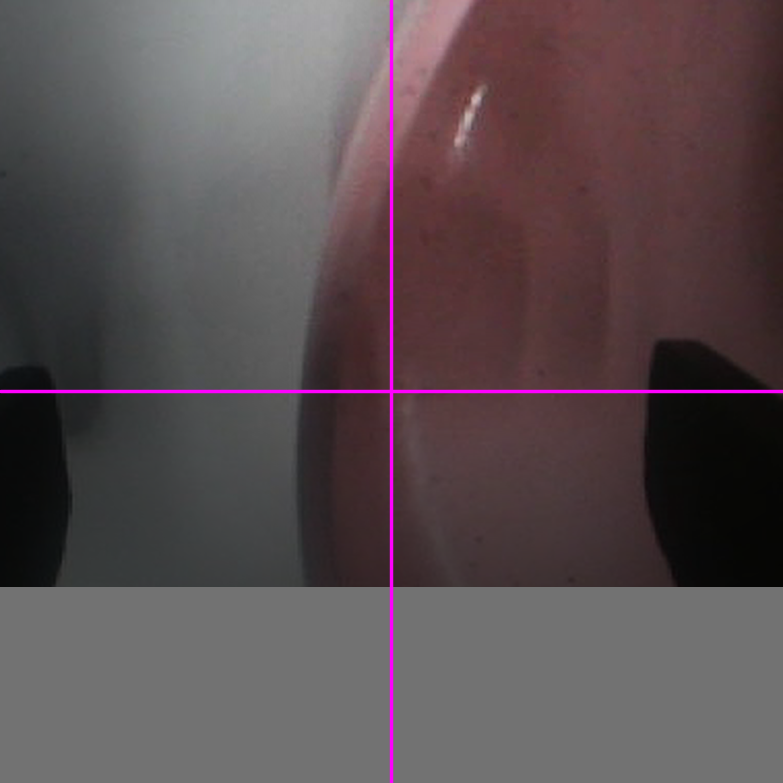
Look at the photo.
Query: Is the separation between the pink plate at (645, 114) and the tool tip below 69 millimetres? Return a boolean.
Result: true
